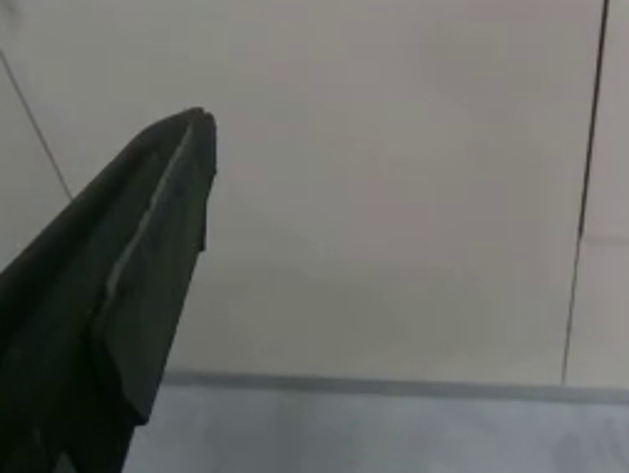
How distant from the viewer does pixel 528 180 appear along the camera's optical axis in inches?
22.57

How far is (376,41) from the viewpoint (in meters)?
0.499

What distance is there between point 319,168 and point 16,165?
0.788ft

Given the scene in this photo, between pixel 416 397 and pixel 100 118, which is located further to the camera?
pixel 416 397

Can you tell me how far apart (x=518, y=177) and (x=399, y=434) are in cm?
37.4

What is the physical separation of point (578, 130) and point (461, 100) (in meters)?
0.083

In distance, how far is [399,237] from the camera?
0.658 m

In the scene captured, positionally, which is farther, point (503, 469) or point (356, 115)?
point (503, 469)

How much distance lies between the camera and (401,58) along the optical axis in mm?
506

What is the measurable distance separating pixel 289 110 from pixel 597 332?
0.361m

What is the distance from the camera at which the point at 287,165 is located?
2.005ft

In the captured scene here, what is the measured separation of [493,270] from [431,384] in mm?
237

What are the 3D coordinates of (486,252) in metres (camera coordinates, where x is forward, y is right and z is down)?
(0.654, 0.140, 0.014)

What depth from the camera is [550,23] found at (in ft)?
1.513

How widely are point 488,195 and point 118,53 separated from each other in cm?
27.3

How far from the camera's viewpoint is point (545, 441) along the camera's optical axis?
818 millimetres

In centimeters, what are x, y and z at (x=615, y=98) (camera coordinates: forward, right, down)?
(49.7, 19.4, -8.8)

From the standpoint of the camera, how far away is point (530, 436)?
2.704 ft

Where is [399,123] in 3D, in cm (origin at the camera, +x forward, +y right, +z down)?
(55.2, 5.9, -7.7)

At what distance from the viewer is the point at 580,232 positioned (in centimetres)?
61.7

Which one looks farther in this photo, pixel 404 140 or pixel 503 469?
pixel 503 469
